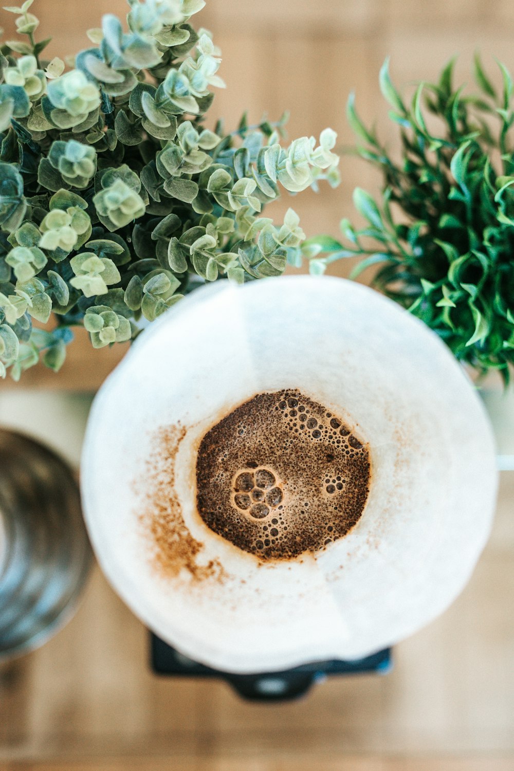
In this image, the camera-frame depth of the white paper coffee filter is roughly 0.311 m.
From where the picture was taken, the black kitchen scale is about 0.478 m away.
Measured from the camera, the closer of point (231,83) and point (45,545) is point (45,545).
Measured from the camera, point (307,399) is 0.329 m away.
